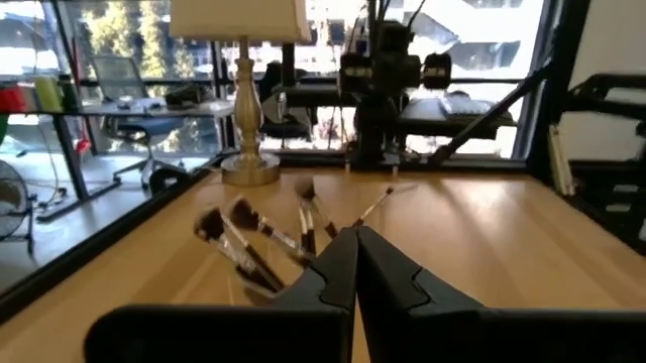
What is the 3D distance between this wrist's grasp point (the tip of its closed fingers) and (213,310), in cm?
7.8

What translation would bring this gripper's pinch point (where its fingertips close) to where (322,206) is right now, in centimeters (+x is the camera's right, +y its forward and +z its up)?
(-1.6, 43.2, -1.6)

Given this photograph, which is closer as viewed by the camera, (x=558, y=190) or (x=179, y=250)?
(x=179, y=250)

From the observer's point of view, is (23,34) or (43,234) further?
(23,34)

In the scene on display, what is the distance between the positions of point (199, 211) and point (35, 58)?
428.7cm

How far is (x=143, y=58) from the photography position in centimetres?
337.5

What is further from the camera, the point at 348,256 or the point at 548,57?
the point at 548,57

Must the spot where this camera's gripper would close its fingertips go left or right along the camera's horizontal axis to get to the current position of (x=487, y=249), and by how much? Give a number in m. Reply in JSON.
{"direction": "right", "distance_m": 0.219}

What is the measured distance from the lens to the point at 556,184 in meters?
0.680

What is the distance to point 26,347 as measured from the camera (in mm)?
305

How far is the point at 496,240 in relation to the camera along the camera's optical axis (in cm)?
48.9

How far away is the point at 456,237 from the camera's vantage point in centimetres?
49.7

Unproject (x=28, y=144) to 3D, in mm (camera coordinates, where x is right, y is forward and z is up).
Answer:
(-3050, 3325, 412)

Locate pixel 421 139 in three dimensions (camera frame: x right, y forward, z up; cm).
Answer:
(31.0, 106.7, 14.7)

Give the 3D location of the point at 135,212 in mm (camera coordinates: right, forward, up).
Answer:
(-312, 533, -45)

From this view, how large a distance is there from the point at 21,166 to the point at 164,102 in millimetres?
1993

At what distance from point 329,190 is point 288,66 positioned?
732mm

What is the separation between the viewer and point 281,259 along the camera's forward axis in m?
0.438

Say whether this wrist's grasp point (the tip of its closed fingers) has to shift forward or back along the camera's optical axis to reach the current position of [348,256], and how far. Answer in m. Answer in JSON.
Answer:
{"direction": "back", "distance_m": 0.029}

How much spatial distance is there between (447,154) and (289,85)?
0.681 metres

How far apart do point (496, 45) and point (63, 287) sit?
149.13 inches

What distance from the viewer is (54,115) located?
7.150 ft

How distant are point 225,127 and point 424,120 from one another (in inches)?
68.82

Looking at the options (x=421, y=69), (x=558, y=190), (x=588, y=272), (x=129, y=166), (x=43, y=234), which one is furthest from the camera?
(x=129, y=166)

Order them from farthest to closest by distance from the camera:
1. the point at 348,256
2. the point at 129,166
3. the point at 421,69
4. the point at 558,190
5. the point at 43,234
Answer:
the point at 129,166, the point at 43,234, the point at 558,190, the point at 421,69, the point at 348,256

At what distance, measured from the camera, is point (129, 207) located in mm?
2701

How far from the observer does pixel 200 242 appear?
47.6 cm
